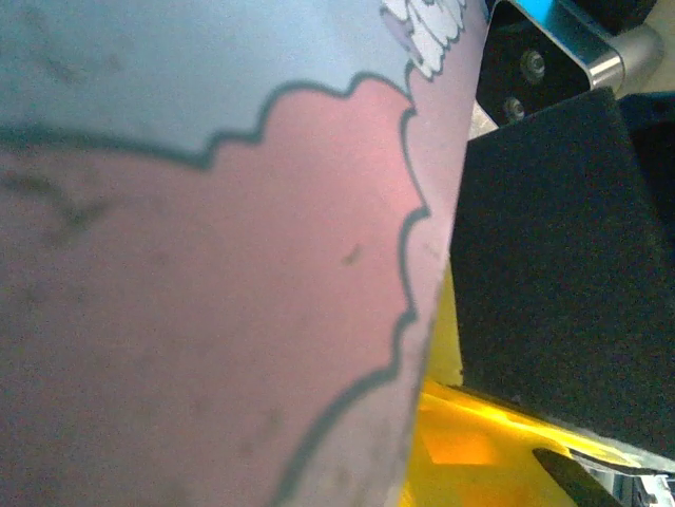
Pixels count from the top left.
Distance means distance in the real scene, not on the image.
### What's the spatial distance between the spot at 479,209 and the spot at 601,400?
approx 3.8 cm

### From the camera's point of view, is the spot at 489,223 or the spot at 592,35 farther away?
That would be the spot at 592,35.

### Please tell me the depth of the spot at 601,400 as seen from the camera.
Its depth is about 6.1 cm.

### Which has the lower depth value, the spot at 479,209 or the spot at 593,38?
That's the spot at 479,209.

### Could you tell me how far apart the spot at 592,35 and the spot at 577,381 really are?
approx 11.0 cm

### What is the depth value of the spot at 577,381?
The spot at 577,381 sits about 6.3 cm away.

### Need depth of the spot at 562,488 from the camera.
About 5.5 cm from the camera.

